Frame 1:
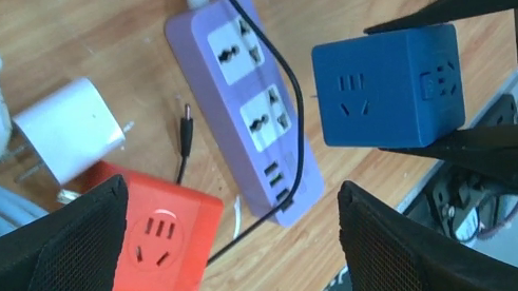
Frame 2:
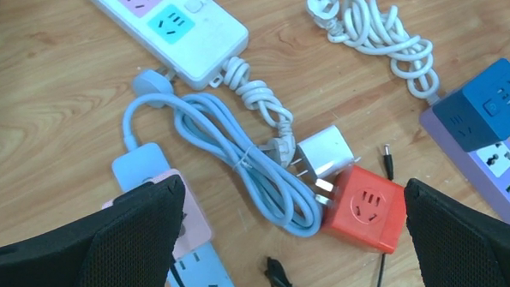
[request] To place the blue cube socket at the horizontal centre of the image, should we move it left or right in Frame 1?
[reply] left
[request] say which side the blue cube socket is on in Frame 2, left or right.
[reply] right
